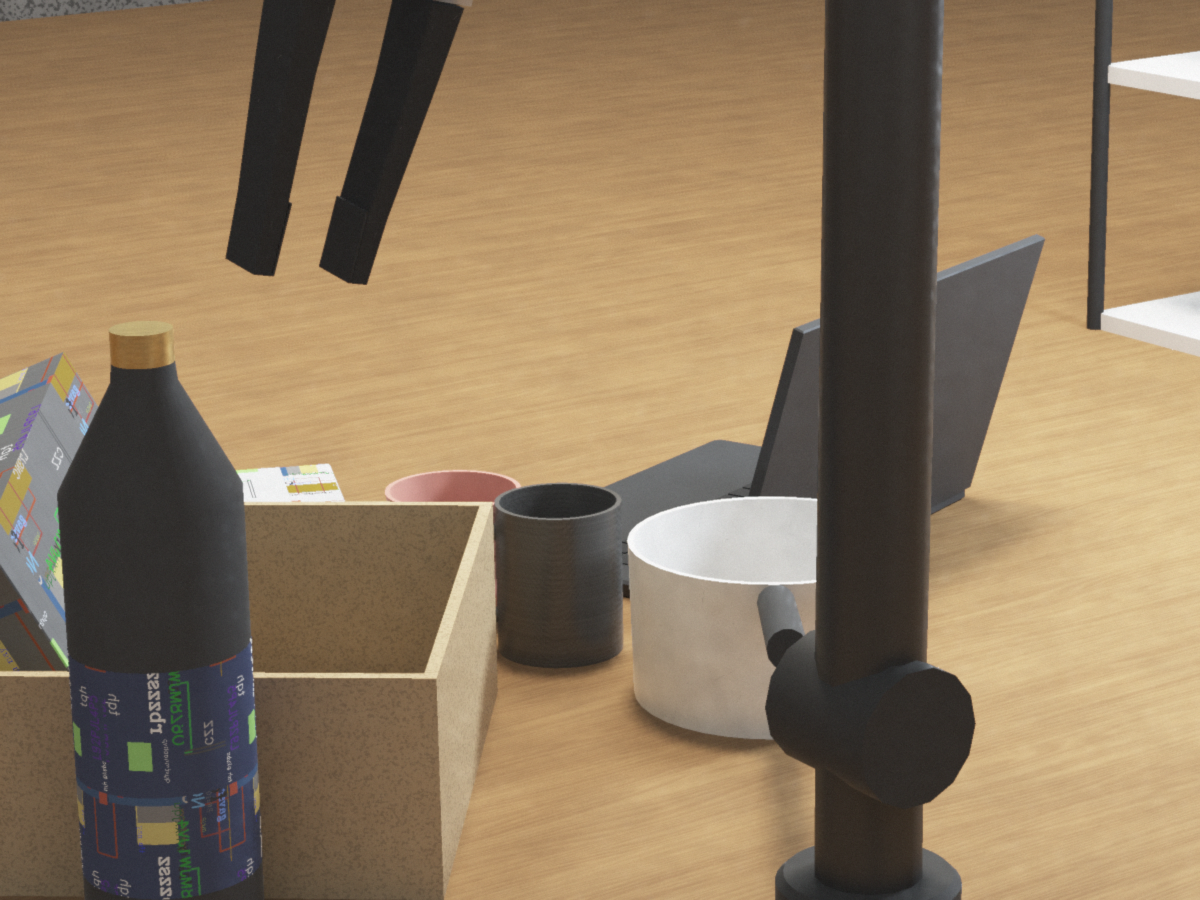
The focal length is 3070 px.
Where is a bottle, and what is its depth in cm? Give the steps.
Pixel: (159, 642)
Edges: (65, 617), (249, 607)
Apparent span = √((249 - 65)² + (617 - 607)²) = 184 px
Real span ≈ 8.7 cm
Depth = focal length × real span / apparent span = 3070 × 8.7 / 184 = 145.2 cm
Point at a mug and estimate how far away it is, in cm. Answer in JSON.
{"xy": [559, 574], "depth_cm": 187.3}
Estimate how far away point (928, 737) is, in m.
1.453
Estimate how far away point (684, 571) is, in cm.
189.5
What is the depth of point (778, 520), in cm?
190.4
